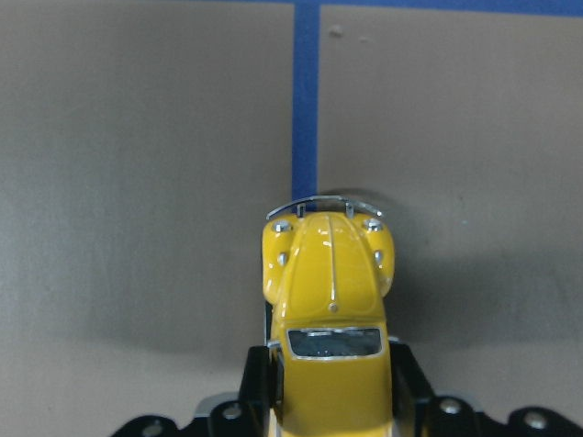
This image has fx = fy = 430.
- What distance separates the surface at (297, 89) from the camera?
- about 6.6 in
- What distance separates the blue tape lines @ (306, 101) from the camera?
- about 6.7 in
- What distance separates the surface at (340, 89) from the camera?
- about 6.7 in
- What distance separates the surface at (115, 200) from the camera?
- about 6.7 in
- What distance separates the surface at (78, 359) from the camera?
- about 6.9 in
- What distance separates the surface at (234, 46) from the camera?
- about 6.6 in
